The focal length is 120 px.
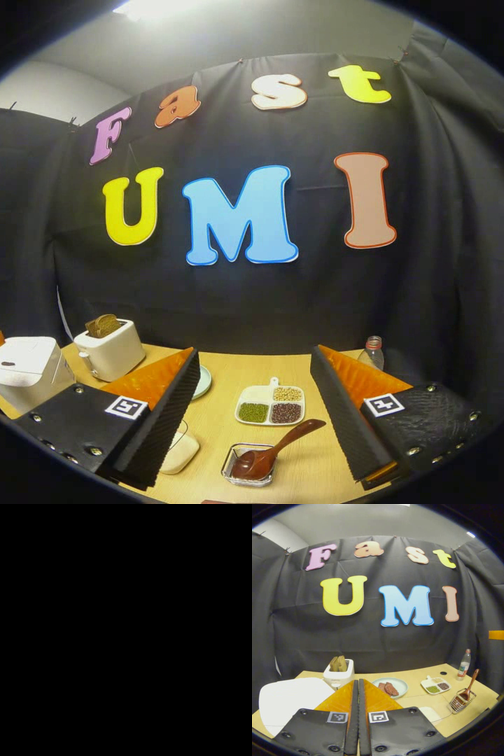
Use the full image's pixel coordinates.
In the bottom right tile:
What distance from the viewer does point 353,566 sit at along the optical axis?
29.20 inches

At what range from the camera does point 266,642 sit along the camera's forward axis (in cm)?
55.5

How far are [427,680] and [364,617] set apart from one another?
649 millimetres

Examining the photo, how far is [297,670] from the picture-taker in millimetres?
754

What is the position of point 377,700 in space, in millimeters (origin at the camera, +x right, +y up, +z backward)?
(3, -70, -82)

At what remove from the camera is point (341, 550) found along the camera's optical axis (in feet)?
2.381

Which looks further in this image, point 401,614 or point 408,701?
point 401,614

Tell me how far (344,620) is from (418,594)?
58.2 centimetres

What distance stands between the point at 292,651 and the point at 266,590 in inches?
26.42

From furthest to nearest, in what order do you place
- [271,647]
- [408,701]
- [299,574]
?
1. [299,574]
2. [271,647]
3. [408,701]

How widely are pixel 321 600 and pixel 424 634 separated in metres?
0.819

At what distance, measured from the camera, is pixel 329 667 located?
552 mm

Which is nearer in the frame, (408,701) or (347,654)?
(408,701)

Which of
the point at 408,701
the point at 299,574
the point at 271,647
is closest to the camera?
the point at 408,701

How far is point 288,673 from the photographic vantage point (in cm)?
74.2

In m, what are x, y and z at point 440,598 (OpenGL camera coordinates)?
(0.504, 0.279, -0.767)

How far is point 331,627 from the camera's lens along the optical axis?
0.756m

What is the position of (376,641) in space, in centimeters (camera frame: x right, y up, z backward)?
(-0.6, -8.7, -78.7)

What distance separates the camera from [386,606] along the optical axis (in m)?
0.766

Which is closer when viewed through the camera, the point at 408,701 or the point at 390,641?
the point at 408,701

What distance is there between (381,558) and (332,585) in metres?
0.475

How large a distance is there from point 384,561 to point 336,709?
38.28 inches

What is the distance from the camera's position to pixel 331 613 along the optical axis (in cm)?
74.7
